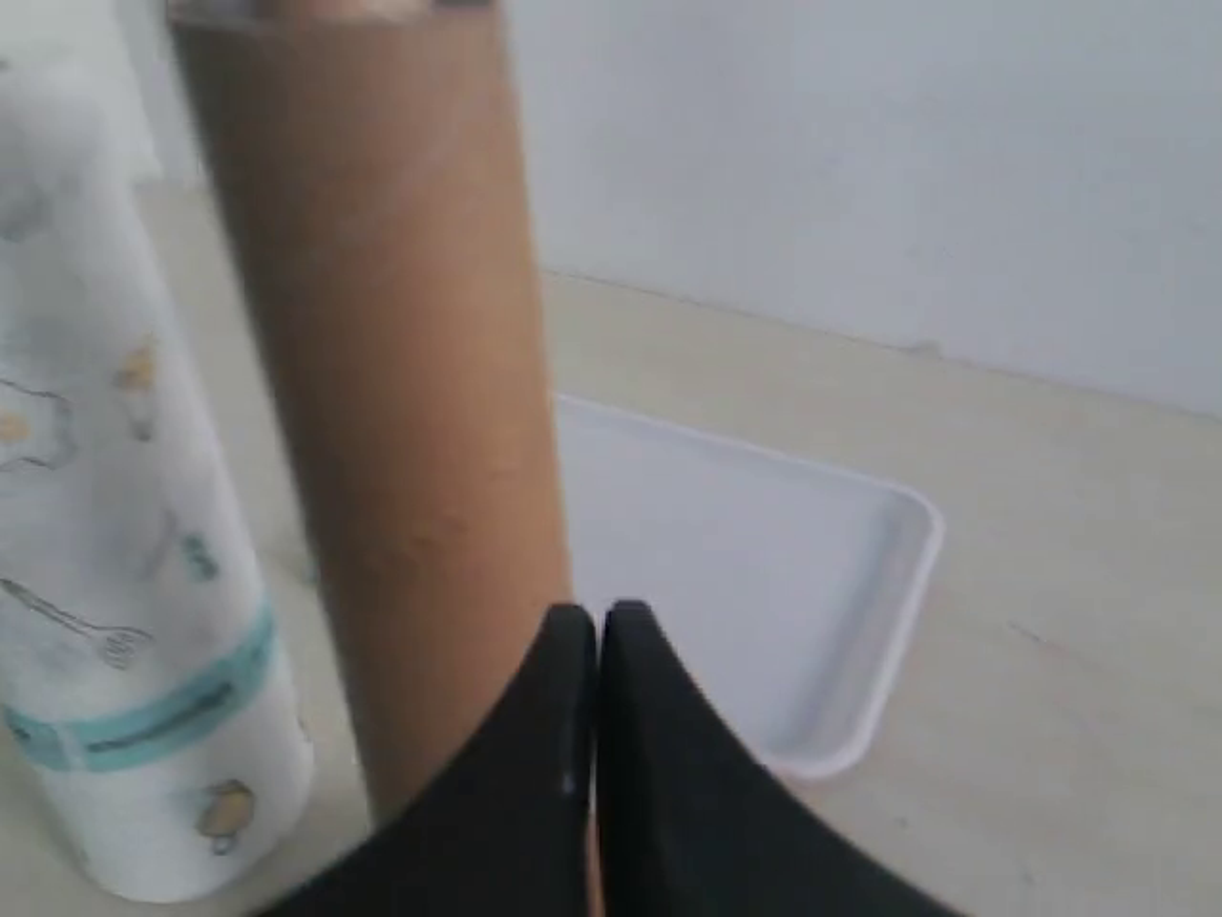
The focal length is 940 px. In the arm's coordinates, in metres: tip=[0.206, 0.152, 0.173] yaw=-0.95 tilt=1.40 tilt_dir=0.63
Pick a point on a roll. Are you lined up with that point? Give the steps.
Roll: pixel (149, 705)
Where the gripper would land if it went straight down: below the picture
Error right in the picture ≈ -0.135 m
Error up in the picture ≈ 0.107 m
Picture right, in the arm's axes = (cos(yaw), sin(yaw)) = (cos(-0.95), sin(-0.95)) = (0.582, -0.813)
Picture up, in the arm's axes = (-sin(yaw), cos(yaw)) = (0.813, 0.582)
Move = error right · picture right + error up · picture up = -0.135 · (0.582, -0.813) + 0.107 · (0.813, 0.582) = (0.008, 0.172) m
Target = tip + move = (0.206, 0.152) + (0.008, 0.172) = (0.214, 0.324) m
Distance to move = √(0.008² + 0.172²) = 0.172 m
Lined up (within 0.02 m)? 0.172 ≥ 0.02, so no
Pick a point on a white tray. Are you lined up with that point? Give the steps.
White tray: pixel (783, 568)
Where the gripper would land if it went straight down: below the picture
Error right in the picture ≈ 0.077 m
Error up in the picture ≈ 0.259 m
Picture right, in the arm's axes = (cos(yaw), sin(yaw)) = (cos(-0.95), sin(-0.95)) = (0.582, -0.813)
Picture up, in the arm's axes = (-sin(yaw), cos(yaw)) = (0.813, 0.582)
Move = error right · picture right + error up · picture up = 0.077 · (0.582, -0.813) + 0.259 · (0.813, 0.582) = (0.255, 0.088) m
Target = tip + move = (0.206, 0.152) + (0.255, 0.088) = (0.461, 0.240) m
Distance to move = √(0.255² + 0.088²) = 0.270 m
Lined up (within 0.02 m)? 0.270 ≥ 0.02, so no
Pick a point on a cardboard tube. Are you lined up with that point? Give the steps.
Cardboard tube: pixel (363, 148)
Where the gripper would land if it went straight down: below the picture
Error right in the picture ≈ -0.030 m
Error up in the picture ≈ 0.040 m
Picture right, in the arm's axes = (cos(yaw), sin(yaw)) = (cos(-0.95), sin(-0.95)) = (0.582, -0.813)
Picture up, in the arm's axes = (-sin(yaw), cos(yaw)) = (0.813, 0.582)
Move = error right · picture right + error up · picture up = -0.030 · (0.582, -0.813) + 0.040 · (0.813, 0.582) = (0.015, 0.048) m
Target = tip + move = (0.206, 0.152) + (0.015, 0.048) = (0.221, 0.200) m
Distance to move = √(0.015² + 0.048²) = 0.050 m
Lined up (within 0.02 m)? 0.050 ≥ 0.02, so no
